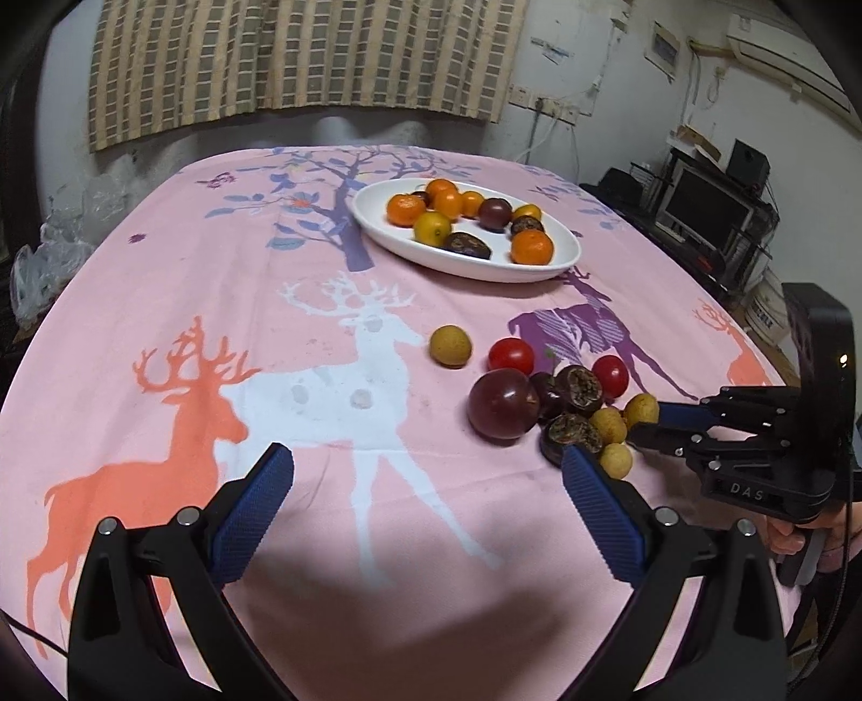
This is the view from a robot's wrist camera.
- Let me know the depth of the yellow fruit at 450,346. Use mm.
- 205 mm
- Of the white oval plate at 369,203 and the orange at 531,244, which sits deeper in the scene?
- the white oval plate
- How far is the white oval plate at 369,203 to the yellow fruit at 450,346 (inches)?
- 9.1 in
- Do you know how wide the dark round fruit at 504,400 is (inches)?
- 1.5 in
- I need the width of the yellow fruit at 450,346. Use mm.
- 28 mm
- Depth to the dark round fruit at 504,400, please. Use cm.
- 16.5 cm
